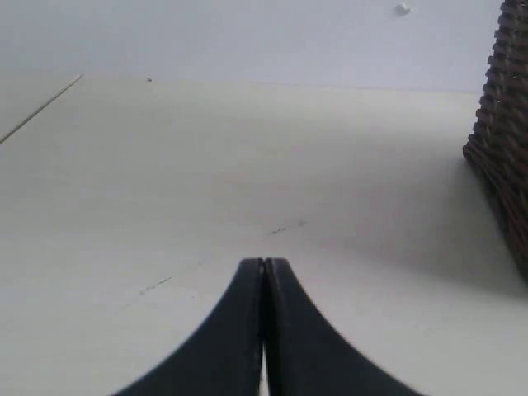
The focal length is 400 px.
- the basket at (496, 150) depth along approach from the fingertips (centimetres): 30.4
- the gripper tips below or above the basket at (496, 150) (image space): below
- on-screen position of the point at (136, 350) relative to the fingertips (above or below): below
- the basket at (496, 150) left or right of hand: right
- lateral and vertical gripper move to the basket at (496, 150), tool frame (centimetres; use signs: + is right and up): [23.8, -4.8]
